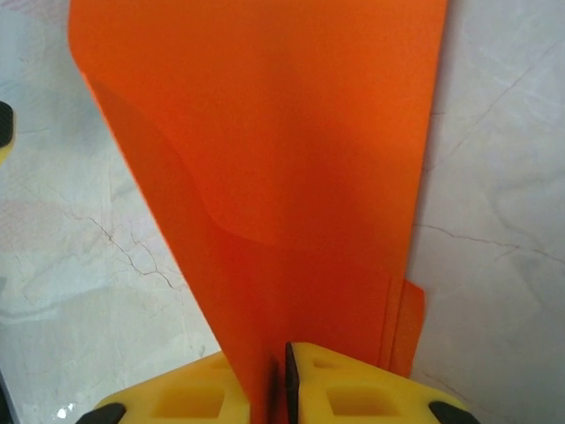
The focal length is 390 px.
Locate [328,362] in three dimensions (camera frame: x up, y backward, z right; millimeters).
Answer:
(-30, -78, 9)

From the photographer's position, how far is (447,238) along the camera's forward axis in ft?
0.254

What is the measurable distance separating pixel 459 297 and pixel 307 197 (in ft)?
0.128

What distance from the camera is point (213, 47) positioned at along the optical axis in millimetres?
107

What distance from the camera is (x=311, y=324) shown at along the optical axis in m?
0.092

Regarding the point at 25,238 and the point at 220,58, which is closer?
the point at 220,58

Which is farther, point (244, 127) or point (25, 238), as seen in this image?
point (25, 238)

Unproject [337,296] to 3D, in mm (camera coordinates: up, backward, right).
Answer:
(-19, -88, 13)

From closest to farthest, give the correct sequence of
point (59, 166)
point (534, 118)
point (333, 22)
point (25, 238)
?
point (534, 118)
point (333, 22)
point (59, 166)
point (25, 238)

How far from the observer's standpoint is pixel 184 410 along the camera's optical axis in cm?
6.9

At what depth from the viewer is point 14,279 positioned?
25.8 centimetres

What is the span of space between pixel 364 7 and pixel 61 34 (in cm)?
21.5

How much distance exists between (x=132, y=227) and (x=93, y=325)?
0.184ft

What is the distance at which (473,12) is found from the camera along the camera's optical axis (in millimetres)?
77

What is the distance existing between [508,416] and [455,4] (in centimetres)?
7.9

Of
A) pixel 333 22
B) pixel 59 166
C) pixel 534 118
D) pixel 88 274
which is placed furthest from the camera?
pixel 59 166

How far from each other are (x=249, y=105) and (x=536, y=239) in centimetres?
7.1

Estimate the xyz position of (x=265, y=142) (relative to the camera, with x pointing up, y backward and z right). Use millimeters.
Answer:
(18, -100, -4)

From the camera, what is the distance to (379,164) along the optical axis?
0.084 meters

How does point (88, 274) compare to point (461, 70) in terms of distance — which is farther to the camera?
point (88, 274)

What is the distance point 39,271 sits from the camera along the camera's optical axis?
22.6 cm

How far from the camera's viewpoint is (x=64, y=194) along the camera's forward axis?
0.681 ft

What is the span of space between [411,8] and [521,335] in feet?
0.220
